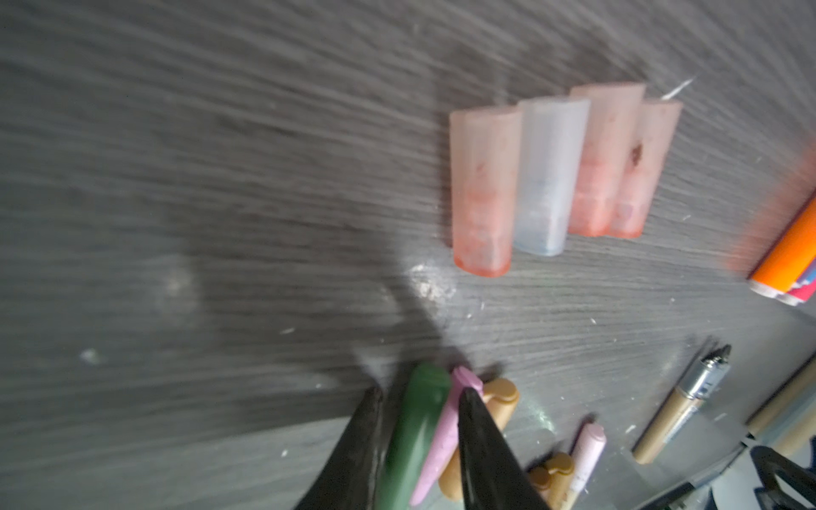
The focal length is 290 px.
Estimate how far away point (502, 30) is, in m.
0.062
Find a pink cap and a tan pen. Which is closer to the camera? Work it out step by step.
Pink cap: at (446, 436), depth ≈ 10.1 cm
Tan pen: at (706, 370), depth ≈ 20.8 cm
Compare the depths: 10.1 < 20.8
Closer: pink cap
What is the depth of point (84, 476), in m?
0.069
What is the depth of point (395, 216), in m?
0.071
